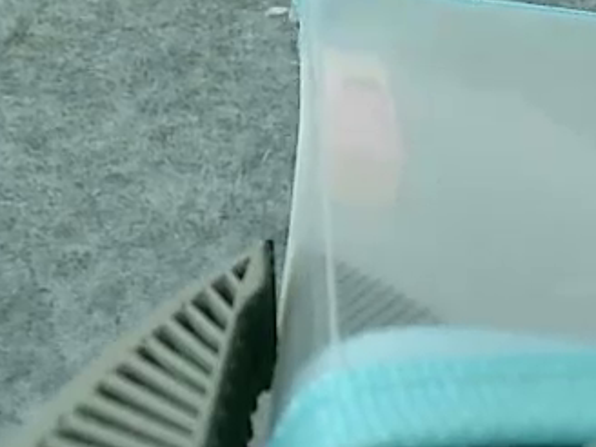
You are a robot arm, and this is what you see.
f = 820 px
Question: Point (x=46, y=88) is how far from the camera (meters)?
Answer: 0.238 m.

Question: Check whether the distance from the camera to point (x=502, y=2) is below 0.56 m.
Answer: Yes.

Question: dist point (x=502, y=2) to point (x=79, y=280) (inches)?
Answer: 5.9 in.

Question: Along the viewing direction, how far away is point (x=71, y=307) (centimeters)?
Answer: 20.5 cm.

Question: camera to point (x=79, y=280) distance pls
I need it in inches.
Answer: 8.2 in.

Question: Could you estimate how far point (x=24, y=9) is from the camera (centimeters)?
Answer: 25.3 cm.

